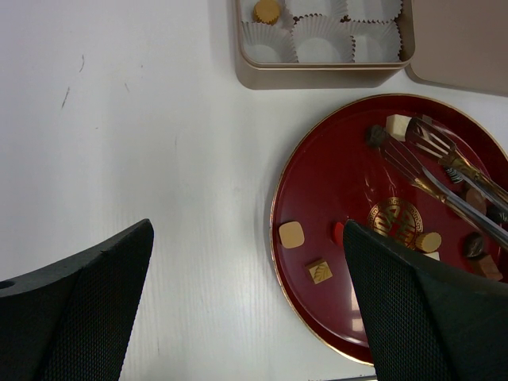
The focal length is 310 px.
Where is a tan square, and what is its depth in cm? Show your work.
Location: (290, 232)
Edge pixels: (288, 222), (294, 247)
Apparent size = sqrt((294 - 288)^2 + (247 - 222)^2) = 26 px
Real size: about 2.7 cm
Distance = focal length * real size / apparent size = 310 * 2.7 / 26 = 32.2 cm
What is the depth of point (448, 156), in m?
0.366
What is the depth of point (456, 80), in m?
0.379
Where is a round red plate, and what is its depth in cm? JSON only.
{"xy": [336, 178], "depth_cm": 35.5}
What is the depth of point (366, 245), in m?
0.122
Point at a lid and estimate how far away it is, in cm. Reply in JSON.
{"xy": [461, 51], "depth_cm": 38.2}
